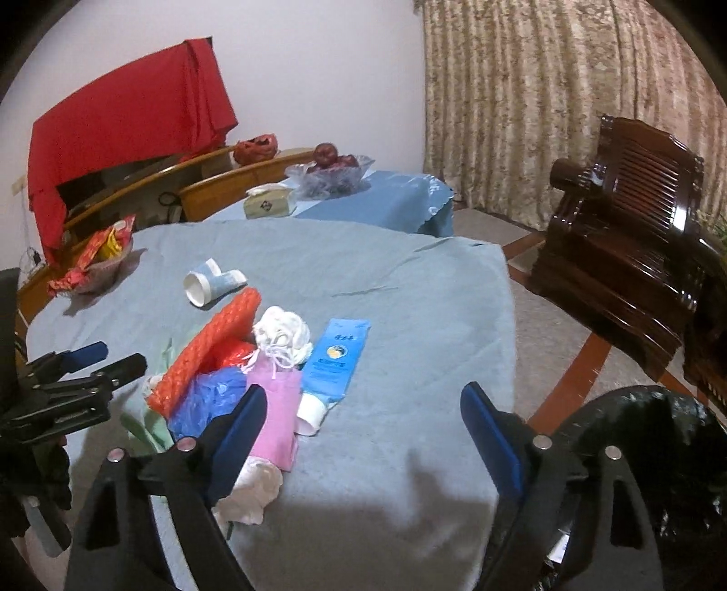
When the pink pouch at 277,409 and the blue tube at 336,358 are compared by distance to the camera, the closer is the pink pouch.
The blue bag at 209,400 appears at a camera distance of 17 cm.
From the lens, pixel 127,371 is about 15 cm away.
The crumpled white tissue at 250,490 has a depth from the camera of 14 cm.
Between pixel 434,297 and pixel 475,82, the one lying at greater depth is pixel 475,82.
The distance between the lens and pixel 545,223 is 165 cm.
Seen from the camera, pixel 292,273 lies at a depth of 40 cm.
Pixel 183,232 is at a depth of 65 cm.
